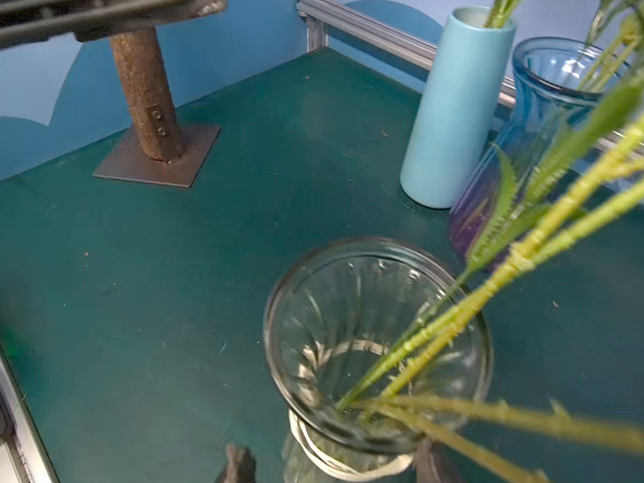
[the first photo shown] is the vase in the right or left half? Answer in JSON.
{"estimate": "right"}
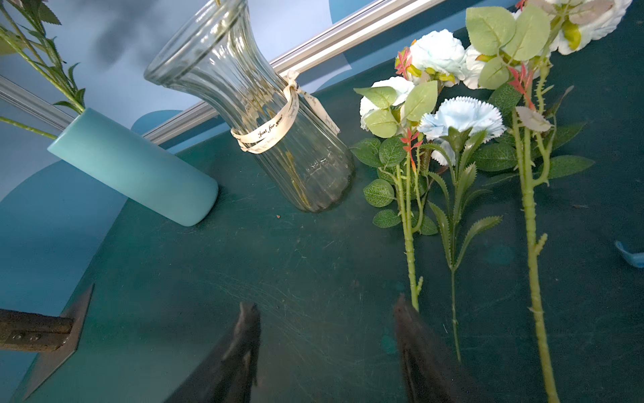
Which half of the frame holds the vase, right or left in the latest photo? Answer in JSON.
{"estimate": "left"}
